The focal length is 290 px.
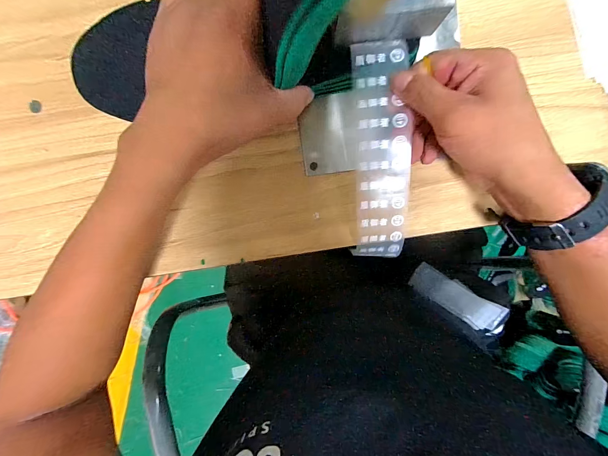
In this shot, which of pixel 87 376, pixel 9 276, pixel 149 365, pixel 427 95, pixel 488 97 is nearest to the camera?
pixel 488 97

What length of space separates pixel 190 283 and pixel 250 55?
104.3 cm

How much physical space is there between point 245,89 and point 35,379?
9.58 inches

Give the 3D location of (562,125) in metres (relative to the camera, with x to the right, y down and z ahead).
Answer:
(0.222, -0.088, 0.249)

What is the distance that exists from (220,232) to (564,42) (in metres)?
0.335

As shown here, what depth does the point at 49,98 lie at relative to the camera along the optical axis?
0.823 ft

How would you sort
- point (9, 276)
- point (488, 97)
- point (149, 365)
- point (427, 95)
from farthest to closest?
point (149, 365), point (9, 276), point (427, 95), point (488, 97)

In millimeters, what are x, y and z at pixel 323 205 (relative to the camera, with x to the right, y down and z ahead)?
(18, -20, 256)

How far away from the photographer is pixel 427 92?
0.194 m

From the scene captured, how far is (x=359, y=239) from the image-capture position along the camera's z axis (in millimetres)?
256

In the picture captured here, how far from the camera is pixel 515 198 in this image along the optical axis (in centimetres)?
19.4

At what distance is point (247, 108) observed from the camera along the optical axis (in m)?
0.180

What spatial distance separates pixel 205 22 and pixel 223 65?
0.025m

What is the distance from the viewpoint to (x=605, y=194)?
18.0 cm

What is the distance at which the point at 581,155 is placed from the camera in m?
0.248

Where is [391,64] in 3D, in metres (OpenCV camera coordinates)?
(0.066, -0.123, 0.218)

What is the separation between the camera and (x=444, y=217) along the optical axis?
0.258 m

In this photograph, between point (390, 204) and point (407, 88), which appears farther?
point (390, 204)

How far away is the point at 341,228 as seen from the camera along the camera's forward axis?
0.258 m

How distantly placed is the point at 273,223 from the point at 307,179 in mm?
50

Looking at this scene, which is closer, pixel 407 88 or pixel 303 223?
pixel 407 88

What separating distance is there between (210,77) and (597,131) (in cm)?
31.8

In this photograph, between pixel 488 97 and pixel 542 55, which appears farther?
pixel 542 55
